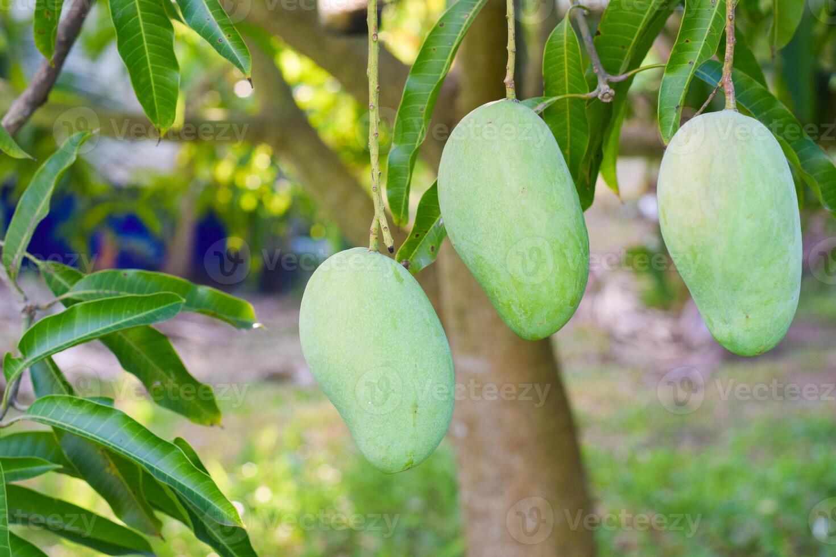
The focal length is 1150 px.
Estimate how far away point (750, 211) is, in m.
0.61
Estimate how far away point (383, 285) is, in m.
0.66
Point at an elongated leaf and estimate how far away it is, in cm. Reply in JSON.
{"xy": [135, 448], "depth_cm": 74.7}
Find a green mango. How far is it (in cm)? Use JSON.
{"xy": [732, 227], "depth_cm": 60.9}
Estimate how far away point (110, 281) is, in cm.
88.8
